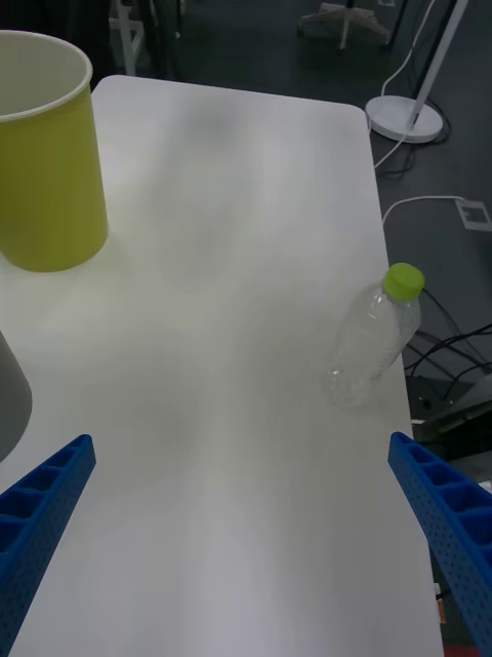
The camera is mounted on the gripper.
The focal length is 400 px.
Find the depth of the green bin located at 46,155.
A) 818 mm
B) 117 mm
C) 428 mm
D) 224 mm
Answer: C)
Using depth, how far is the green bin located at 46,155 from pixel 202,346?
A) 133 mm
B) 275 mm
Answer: B)
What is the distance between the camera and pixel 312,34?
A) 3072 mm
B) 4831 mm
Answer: A)
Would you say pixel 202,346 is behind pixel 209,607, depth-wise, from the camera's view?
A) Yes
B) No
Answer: A)
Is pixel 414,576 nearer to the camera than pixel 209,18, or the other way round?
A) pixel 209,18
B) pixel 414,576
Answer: B)
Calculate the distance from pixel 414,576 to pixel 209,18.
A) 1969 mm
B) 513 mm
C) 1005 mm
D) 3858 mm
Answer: D)
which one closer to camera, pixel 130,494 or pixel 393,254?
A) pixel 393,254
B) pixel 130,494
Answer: B)
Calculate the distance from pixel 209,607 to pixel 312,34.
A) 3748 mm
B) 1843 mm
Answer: A)
